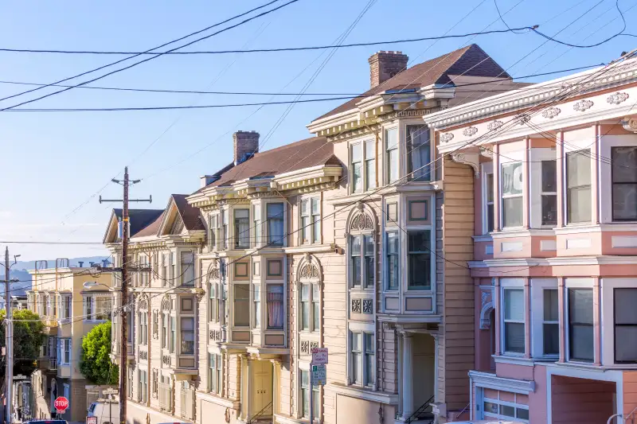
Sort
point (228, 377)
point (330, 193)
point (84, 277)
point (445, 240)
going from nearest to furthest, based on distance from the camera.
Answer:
point (445, 240) → point (330, 193) → point (228, 377) → point (84, 277)

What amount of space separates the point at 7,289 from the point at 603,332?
47.9 metres

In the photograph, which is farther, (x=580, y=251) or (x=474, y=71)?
(x=474, y=71)

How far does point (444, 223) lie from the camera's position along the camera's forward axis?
87.0 ft

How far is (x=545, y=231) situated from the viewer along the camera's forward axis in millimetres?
22688

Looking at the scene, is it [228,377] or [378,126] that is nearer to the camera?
[378,126]

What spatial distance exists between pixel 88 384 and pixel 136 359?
60.3 ft

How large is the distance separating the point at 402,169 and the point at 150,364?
30659mm

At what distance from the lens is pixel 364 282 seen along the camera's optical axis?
30.3 metres

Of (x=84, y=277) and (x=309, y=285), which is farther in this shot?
(x=84, y=277)

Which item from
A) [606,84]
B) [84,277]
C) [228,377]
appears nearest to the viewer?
[606,84]

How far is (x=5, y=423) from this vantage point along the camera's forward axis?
196ft

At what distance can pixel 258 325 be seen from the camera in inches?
1492

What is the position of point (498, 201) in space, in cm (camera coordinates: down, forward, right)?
(-24, 2411, 422)

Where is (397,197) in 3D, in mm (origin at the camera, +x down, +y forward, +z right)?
(-386, 27750, 2134)

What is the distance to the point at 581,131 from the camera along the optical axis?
21.4 metres

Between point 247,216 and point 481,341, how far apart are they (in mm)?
16168

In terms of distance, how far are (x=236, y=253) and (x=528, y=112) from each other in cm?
1938

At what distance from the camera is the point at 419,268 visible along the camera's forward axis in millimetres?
27406

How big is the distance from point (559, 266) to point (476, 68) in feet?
27.6

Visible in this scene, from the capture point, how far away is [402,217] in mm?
27438

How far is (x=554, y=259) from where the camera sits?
865 inches

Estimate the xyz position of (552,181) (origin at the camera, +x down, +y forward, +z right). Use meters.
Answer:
(-0.67, 22.80, 5.19)
